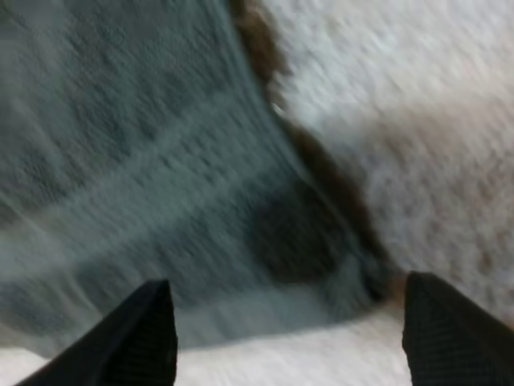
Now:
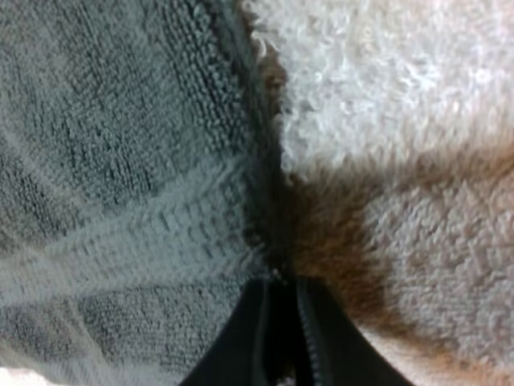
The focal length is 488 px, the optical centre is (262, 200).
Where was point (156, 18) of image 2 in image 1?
out of view
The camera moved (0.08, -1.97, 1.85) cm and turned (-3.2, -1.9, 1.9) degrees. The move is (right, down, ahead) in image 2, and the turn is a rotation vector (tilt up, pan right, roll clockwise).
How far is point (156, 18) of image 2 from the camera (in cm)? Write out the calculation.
Match in image 1: out of view, so can't triangulate
Estimated depth ≈ 11.6 cm
